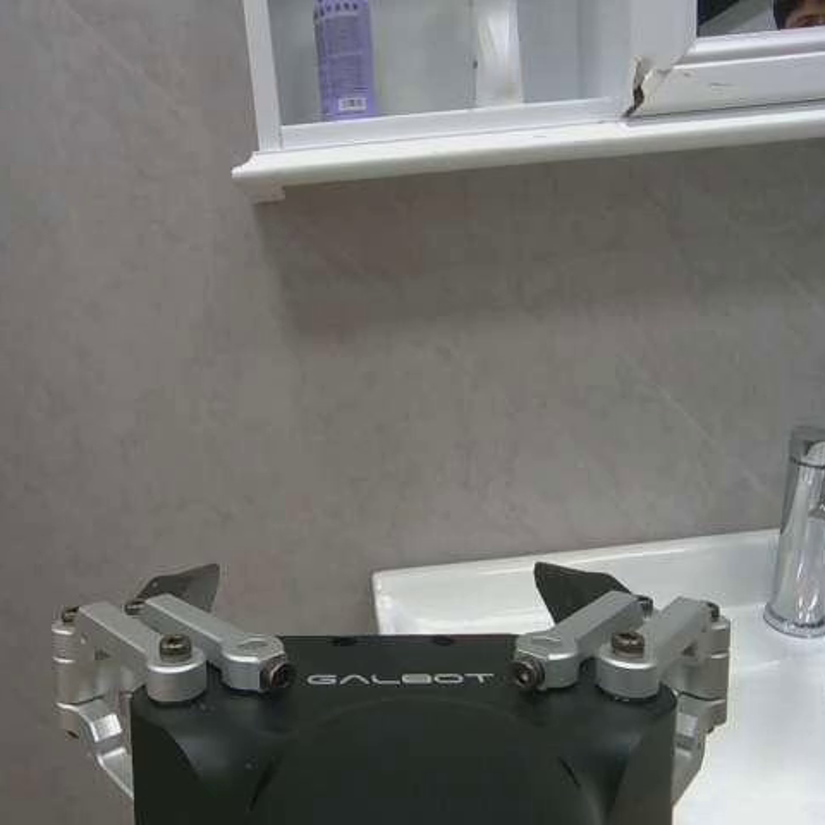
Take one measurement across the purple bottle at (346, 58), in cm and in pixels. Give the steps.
Physical size ~ 4.1 cm
Opposite edges: (318, 61), (371, 57)
Size in the image = sqrt((371 - 318)**2 + (61 - 57)**2) = 53 px
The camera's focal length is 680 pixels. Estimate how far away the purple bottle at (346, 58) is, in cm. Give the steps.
Distance = focal length * physical size / size in the image = 680 * 4.1 / 53 = 52.6 cm
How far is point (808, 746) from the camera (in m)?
0.585
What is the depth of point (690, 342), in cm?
64.9
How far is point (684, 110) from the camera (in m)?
0.499
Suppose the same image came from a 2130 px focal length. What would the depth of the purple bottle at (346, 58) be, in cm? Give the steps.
Distance = focal length * physical size / size in the image = 2130 * 4.1 / 53 = 164.8 cm
